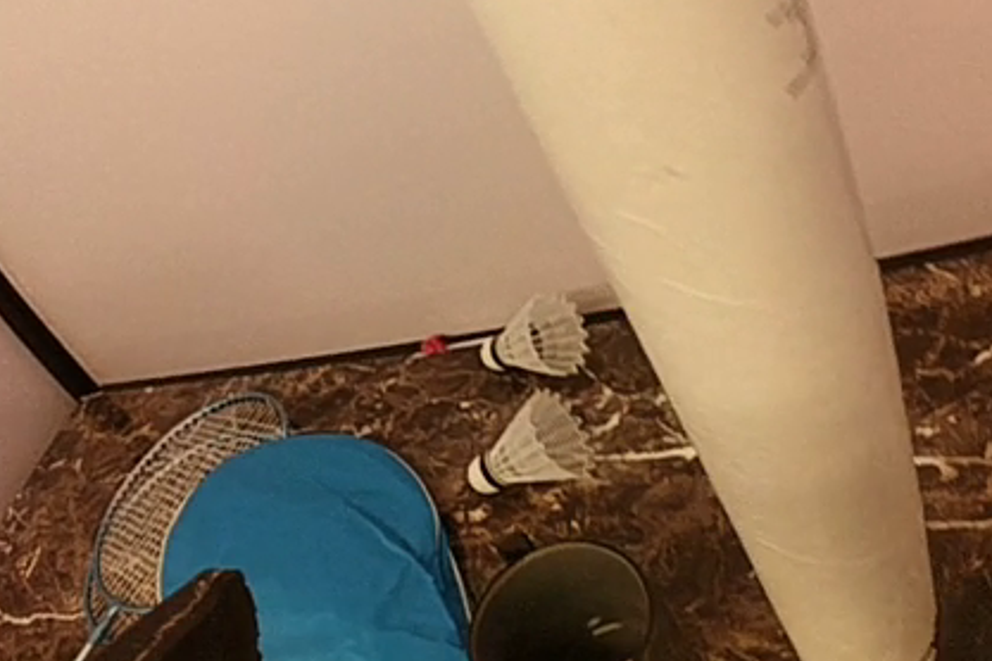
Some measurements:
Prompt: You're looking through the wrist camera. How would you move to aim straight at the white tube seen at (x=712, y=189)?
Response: Right 0.021 metres, up 0.026 metres

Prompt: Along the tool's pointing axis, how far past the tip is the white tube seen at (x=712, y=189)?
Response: 0.078 metres

